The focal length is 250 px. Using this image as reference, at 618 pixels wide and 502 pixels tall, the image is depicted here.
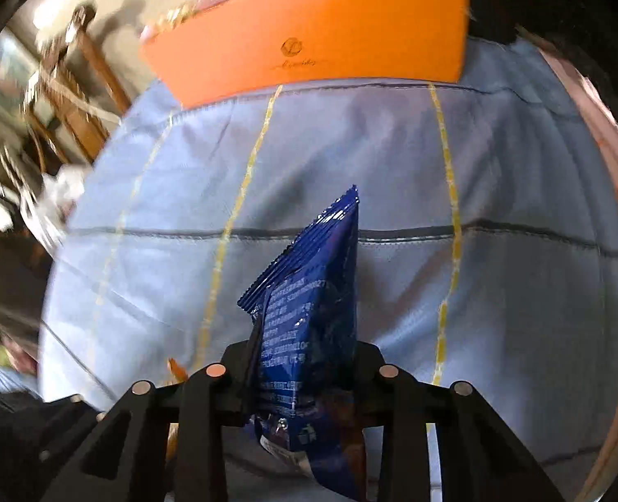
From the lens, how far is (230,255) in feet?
0.58

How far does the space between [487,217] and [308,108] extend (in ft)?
0.58

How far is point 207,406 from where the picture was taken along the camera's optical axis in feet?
0.19

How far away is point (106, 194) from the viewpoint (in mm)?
266

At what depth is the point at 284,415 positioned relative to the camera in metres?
0.07

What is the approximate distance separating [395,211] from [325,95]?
0.14 meters

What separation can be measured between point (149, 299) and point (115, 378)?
0.272 ft

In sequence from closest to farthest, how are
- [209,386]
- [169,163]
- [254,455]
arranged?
1. [209,386]
2. [254,455]
3. [169,163]

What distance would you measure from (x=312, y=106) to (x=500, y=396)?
270mm

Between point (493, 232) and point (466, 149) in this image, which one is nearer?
point (493, 232)

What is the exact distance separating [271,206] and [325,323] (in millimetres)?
127

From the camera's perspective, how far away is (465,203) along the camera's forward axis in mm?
145

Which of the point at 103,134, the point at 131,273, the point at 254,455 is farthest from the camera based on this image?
the point at 103,134

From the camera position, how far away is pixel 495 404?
0.314 ft

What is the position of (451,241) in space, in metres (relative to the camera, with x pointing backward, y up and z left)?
(-0.139, 0.007, -0.088)

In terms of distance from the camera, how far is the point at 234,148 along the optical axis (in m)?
0.22

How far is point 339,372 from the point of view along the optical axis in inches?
3.08

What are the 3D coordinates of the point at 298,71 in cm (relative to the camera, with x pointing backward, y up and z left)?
(-21.3, 18.5, 1.0)

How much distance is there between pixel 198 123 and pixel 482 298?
0.33 metres

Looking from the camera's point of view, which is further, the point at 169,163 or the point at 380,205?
the point at 169,163

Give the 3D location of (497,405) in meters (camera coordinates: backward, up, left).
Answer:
(-0.095, -0.088, -0.111)

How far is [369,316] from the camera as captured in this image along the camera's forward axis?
13.6cm

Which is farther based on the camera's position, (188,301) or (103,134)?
(103,134)
